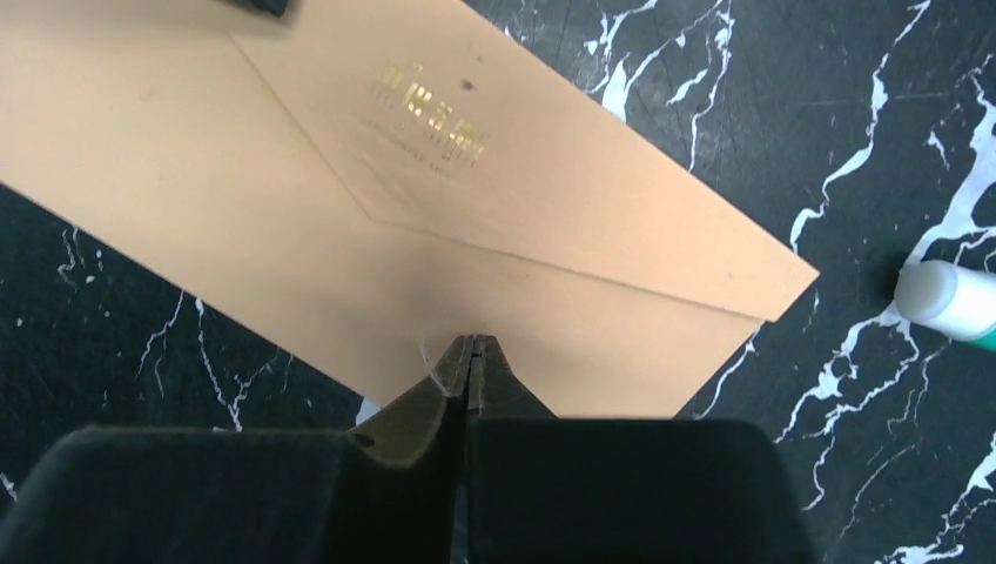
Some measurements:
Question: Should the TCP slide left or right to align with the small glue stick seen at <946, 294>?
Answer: Right, judging by the image.

